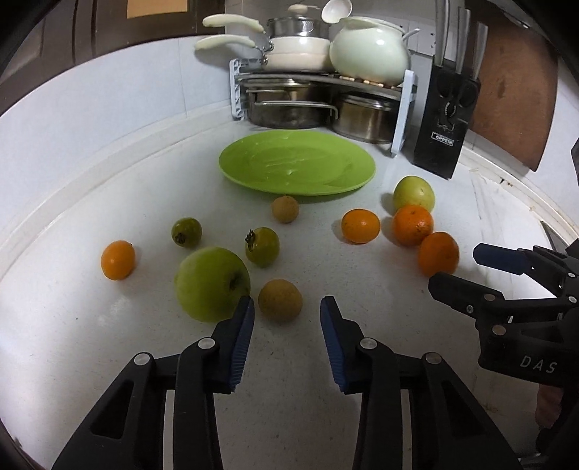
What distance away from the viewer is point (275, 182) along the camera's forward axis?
25.7 centimetres

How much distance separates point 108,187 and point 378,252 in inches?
16.73

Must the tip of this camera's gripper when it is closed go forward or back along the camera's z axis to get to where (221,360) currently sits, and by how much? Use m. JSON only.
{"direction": "back", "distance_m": 0.061}

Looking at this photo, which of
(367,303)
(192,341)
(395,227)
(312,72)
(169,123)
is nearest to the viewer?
(192,341)

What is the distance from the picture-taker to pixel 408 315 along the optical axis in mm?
147

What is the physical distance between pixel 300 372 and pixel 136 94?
0.502 metres

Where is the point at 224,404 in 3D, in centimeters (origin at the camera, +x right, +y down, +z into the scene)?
(-3.8, 9.6, 10.5)

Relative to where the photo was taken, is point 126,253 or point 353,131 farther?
point 353,131

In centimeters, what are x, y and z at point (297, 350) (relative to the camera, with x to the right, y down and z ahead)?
(0.7, 6.8, 13.3)

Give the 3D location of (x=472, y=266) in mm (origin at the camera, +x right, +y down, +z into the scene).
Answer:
(201, 23, 179)

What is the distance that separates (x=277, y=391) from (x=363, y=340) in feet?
0.237

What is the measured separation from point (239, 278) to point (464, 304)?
133 millimetres

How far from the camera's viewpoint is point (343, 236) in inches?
8.11

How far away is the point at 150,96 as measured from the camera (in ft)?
1.009

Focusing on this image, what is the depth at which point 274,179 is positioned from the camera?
26.5 centimetres

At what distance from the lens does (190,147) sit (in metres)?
0.380

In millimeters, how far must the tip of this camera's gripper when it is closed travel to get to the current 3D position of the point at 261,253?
50

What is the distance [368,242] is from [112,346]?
0.791 feet

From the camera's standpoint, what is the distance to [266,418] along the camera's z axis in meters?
0.101

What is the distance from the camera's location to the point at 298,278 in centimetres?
17.3

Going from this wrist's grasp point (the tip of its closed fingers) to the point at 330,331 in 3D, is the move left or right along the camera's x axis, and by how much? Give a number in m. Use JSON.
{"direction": "right", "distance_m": 0.019}

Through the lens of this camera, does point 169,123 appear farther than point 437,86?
Yes

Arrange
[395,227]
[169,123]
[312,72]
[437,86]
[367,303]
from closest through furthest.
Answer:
[367,303], [395,227], [437,86], [312,72], [169,123]

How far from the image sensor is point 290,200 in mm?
207

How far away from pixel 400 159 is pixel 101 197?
1.744 feet

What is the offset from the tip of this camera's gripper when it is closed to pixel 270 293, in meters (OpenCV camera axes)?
(-0.010, -0.005, 0.006)

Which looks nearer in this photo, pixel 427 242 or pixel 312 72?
pixel 427 242
